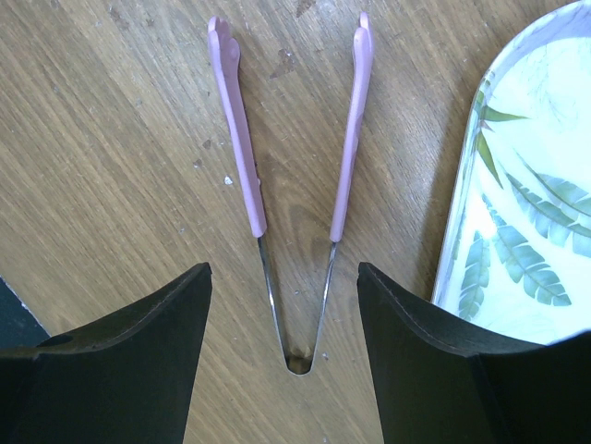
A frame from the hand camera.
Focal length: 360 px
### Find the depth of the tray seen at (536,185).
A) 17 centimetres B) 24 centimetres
A

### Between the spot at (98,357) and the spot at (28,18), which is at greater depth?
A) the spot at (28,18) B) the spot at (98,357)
A

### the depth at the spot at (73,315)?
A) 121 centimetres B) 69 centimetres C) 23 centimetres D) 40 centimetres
C

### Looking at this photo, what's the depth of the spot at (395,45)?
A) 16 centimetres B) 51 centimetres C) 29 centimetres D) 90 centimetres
A

